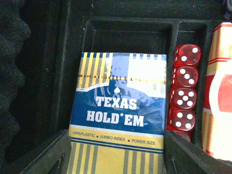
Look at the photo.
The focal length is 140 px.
Is the dice at (185, 97) further left than the gripper is?
Nope.
Determine the left-right offset of the card box at (119, 116) from the fingertips.
0.002 meters right.
up or down in the cam view to aim at the dice at (185, 97)
Up.
The dice at (185, 97) — how far ahead of the fingertips along the approach axis?
~0.020 meters.
